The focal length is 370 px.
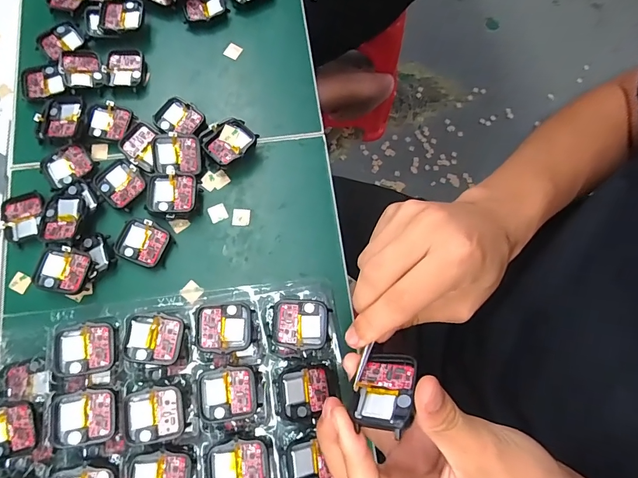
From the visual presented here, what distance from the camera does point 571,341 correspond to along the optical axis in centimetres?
33.2

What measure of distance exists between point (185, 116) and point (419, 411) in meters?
0.312

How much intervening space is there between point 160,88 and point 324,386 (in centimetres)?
32.1

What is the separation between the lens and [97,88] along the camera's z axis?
0.345 m

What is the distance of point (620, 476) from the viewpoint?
0.919 ft

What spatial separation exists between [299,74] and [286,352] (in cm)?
27.5

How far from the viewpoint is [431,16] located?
131.6 cm

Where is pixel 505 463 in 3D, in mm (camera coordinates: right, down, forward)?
(95, 116, 197)

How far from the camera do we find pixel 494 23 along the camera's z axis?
1.372m

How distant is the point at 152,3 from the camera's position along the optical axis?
0.371 meters

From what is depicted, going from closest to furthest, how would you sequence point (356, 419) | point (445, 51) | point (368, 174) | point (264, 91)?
point (356, 419) < point (264, 91) < point (368, 174) < point (445, 51)

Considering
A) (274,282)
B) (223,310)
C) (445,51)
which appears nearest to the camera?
(223,310)

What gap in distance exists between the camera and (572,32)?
1.394 metres

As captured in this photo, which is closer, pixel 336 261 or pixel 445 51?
pixel 336 261

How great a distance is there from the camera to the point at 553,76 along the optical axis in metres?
1.391

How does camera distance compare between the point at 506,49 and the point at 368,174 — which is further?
the point at 506,49

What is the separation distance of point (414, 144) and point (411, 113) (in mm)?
121

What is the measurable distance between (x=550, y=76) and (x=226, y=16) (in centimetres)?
137.9

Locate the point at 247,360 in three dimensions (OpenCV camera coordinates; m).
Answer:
(-0.058, 0.098, 0.289)

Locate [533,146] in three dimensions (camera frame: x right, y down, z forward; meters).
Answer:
(0.182, -0.079, 0.335)

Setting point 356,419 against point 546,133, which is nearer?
point 356,419

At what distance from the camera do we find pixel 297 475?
26.2 centimetres

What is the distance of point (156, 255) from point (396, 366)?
218mm
